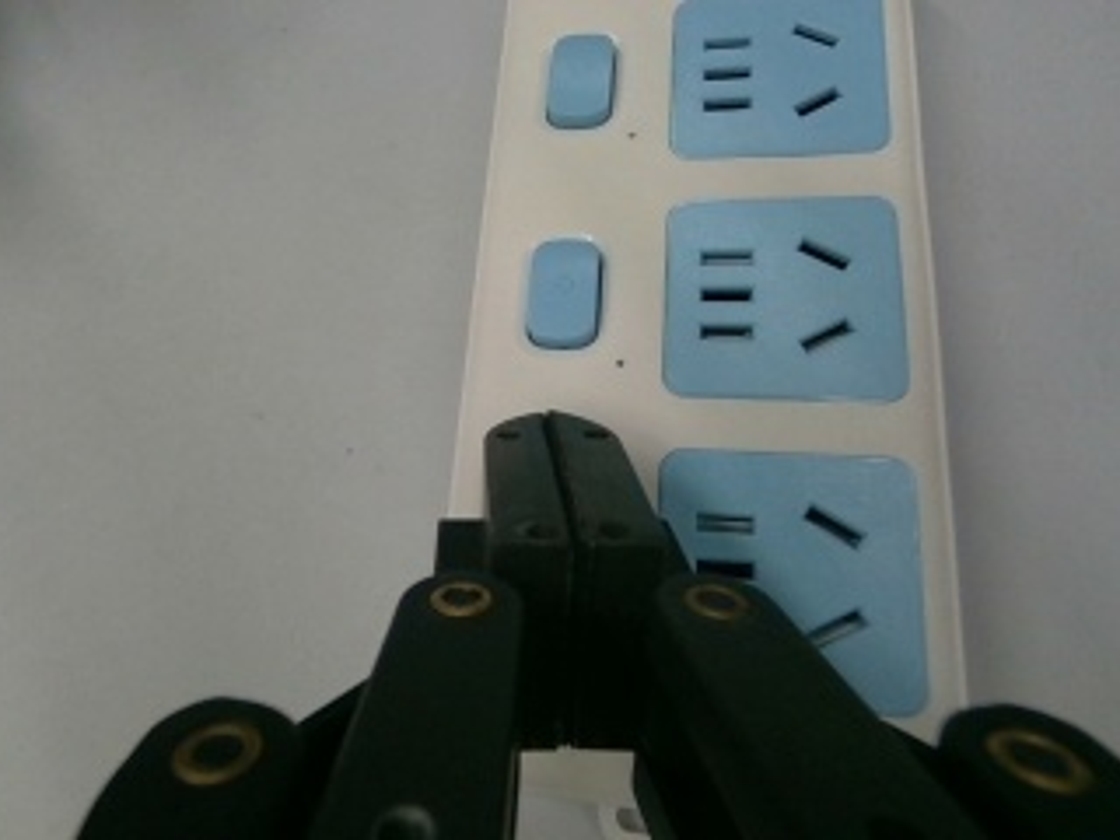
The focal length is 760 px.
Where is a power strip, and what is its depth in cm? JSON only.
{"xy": [701, 288], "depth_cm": 11.8}
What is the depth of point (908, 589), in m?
0.10
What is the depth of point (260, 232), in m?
0.18
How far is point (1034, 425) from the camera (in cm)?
12.9
